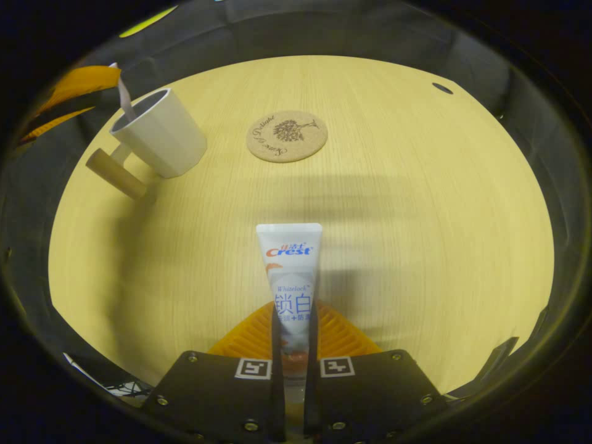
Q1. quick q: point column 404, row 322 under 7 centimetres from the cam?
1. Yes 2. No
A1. 2

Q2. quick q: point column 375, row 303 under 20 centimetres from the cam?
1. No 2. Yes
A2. 2

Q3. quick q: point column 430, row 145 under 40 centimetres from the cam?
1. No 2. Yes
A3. 2

